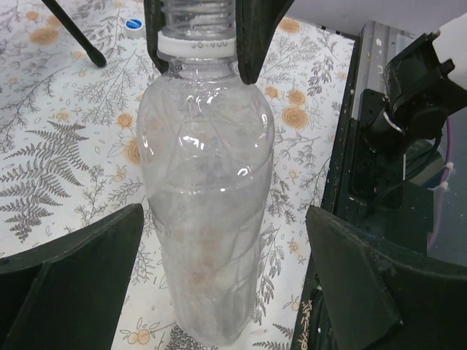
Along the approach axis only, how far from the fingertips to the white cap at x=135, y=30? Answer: Around 38.3 cm forward.
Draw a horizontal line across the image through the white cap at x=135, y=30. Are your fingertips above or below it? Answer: The fingertips appear below the white cap at x=135, y=30 in the image.
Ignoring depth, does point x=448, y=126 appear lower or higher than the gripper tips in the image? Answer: In the image, point x=448, y=126 appears higher than the gripper tips.
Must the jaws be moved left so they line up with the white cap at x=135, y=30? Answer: yes
